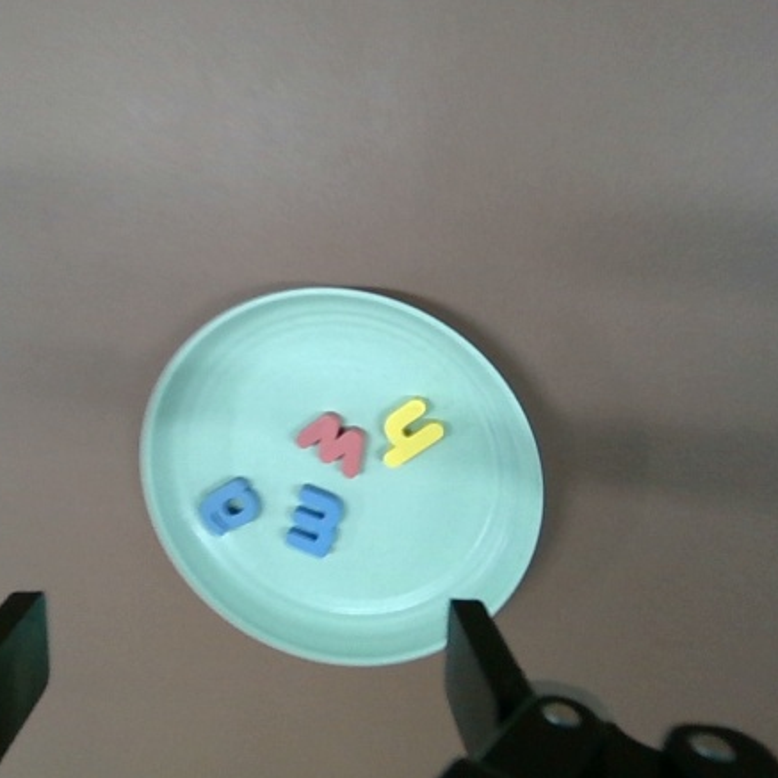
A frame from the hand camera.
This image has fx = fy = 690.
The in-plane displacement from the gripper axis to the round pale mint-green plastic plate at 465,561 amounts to 9.7 cm to the right and 4.8 cm down.
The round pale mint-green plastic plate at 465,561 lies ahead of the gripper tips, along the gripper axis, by 17.8 cm.
